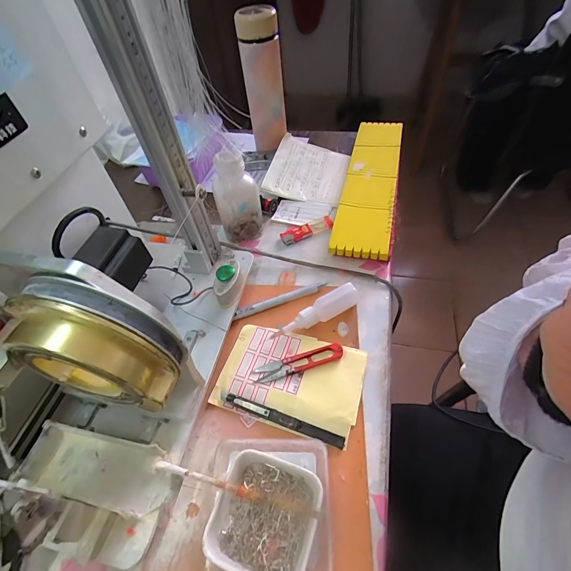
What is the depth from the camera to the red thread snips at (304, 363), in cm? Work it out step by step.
Edge pixels: (255, 380), (343, 353)
Physical span parallel to the image plane: about 10.4 cm
Span in pixels = sqrt((343 - 255)^2 + (380 - 353)^2) = 92 px
Focal length: about 330 px
Depth = focal length * physical span / span in pixels = 330 * 10.4 / 92 = 37.3 cm
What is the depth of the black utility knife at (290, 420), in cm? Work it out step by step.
Edge pixels: (226, 397), (345, 444)
Physical span parallel to the image plane: about 13.0 cm
Span in pixels = sqrt((345 - 226)^2 + (444 - 397)^2) = 128 px
Depth = focal length * physical span / span in pixels = 330 * 13.0 / 128 = 33.5 cm
